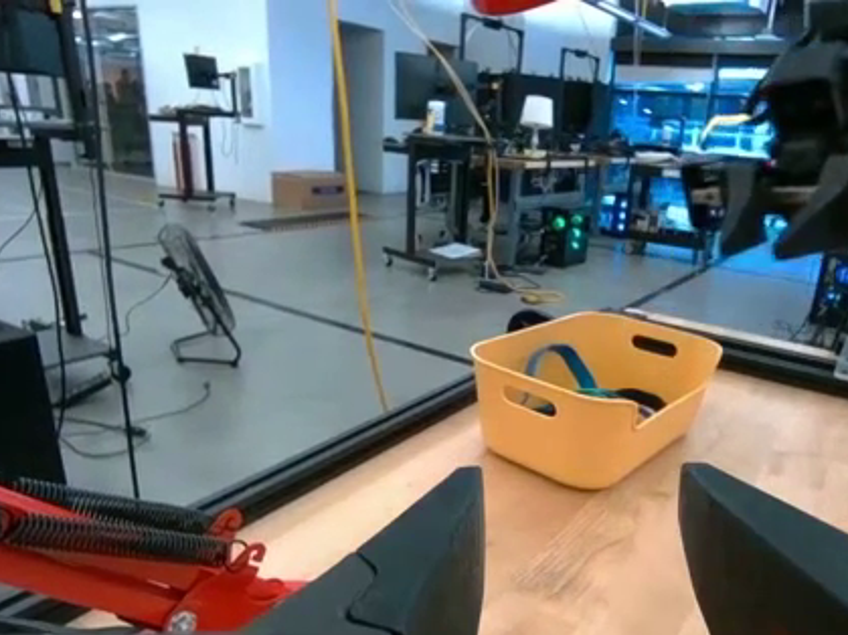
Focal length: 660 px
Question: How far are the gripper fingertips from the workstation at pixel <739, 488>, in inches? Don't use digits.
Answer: One inch.

